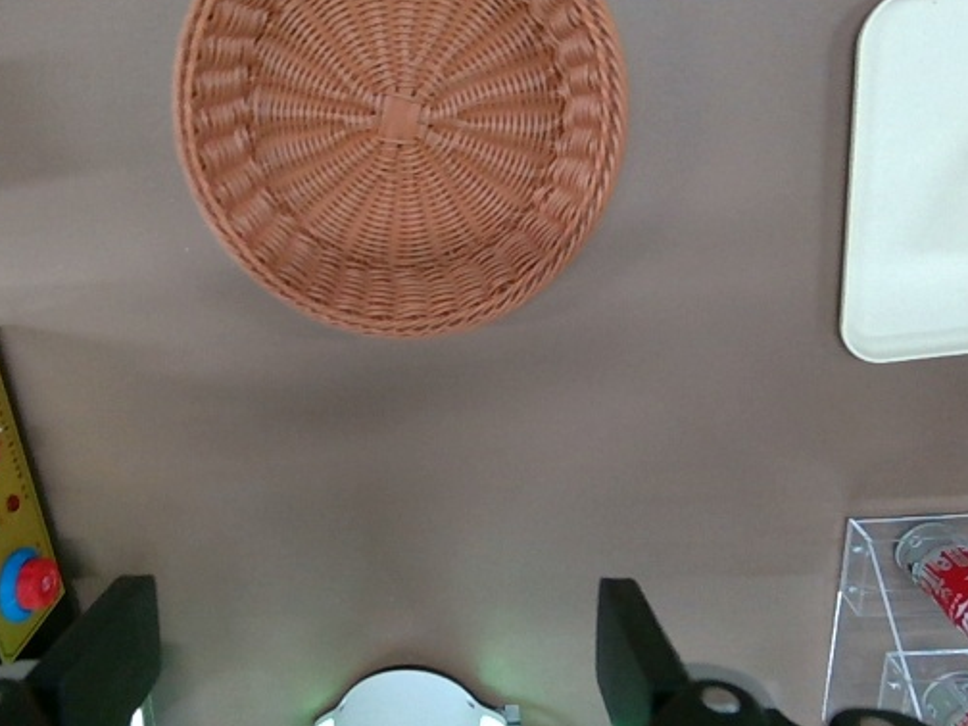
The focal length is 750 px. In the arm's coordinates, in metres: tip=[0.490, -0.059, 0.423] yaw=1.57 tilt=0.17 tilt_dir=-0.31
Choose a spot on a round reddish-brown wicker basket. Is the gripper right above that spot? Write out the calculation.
Round reddish-brown wicker basket: pixel (402, 85)
Where the gripper would land: (447, 243)
Error right in the picture ~ -0.029 m
Error up in the picture ~ 0.110 m
Picture right, in the arm's axes = (cos(yaw), sin(yaw)) = (cos(1.57), sin(1.57)) = (0.001, 1.000)
Picture up, in the arm's axes = (-sin(yaw), cos(yaw)) = (-1.000, 0.001)
Move = error right * picture right + error up * picture up = -0.029 * (0.001, 1.000) + 0.110 * (-1.000, 0.001) = (-0.110, -0.029) m
Target = tip + move = (0.490, -0.059) + (-0.110, -0.029) = (0.380, -0.088) m
Length of the move = sqrt((-0.110)**2 + (-0.029)**2) = 0.114 m
Lined up (within 0.02 m)? 0.114 >= 0.02, so no
